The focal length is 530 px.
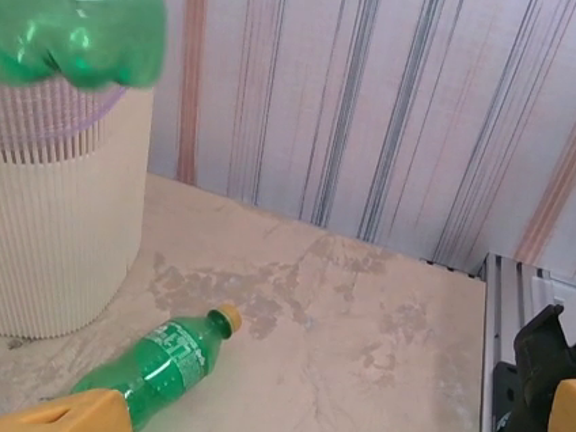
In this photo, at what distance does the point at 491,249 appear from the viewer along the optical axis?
737mm

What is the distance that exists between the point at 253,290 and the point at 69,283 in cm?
20.2

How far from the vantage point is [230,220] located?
28.09 inches

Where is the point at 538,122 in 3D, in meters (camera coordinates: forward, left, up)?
(0.631, -0.310, 0.115)

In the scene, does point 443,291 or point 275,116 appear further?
point 275,116

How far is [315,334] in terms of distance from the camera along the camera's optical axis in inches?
22.44

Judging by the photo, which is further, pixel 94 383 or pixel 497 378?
pixel 497 378

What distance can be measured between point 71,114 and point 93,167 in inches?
2.14

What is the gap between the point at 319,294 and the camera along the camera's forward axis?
62.1cm

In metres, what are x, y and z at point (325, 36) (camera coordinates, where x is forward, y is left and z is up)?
(0.668, -0.048, 0.228)

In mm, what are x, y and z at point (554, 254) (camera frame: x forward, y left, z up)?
(708, -372, -54)

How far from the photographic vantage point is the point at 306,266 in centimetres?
65.8

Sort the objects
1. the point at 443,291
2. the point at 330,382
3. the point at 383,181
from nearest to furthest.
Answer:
1. the point at 330,382
2. the point at 443,291
3. the point at 383,181

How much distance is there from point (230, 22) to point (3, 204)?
0.405 m

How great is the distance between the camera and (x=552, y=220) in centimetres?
68.6

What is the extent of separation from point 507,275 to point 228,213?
38.9cm

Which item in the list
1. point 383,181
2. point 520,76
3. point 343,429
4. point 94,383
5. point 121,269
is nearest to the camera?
point 94,383

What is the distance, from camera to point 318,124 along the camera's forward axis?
2.400 feet

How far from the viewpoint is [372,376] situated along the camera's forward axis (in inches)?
20.98

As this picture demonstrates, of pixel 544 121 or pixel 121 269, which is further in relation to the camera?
pixel 544 121

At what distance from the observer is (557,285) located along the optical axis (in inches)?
27.54

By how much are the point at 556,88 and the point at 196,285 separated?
0.480 meters

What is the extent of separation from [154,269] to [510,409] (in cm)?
40.8
